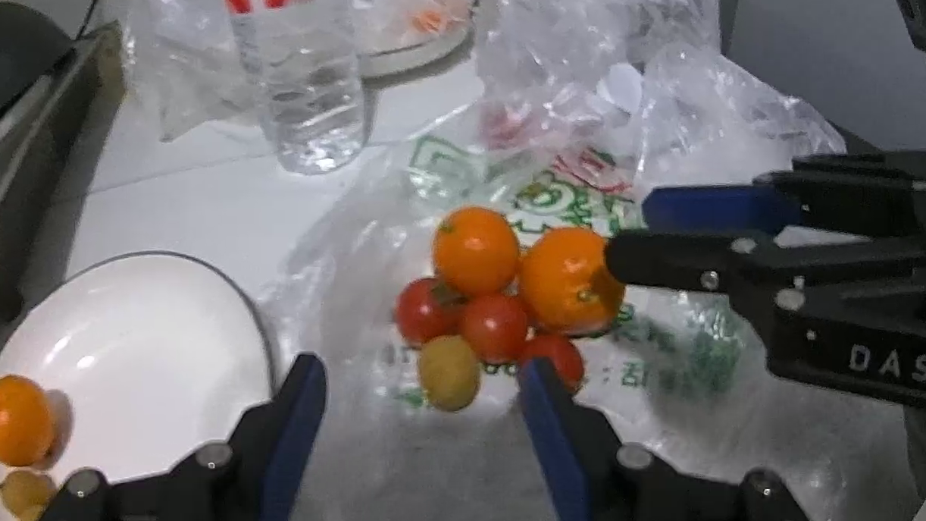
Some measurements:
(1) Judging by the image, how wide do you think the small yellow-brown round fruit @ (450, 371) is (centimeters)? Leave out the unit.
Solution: 2.3
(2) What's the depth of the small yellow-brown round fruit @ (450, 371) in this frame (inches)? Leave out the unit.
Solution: 6.5
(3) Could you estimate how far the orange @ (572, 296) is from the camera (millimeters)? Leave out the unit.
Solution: 167
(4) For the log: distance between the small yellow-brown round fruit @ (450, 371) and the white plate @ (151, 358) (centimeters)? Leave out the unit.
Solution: 14.3
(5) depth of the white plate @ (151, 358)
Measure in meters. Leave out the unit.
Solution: 0.193
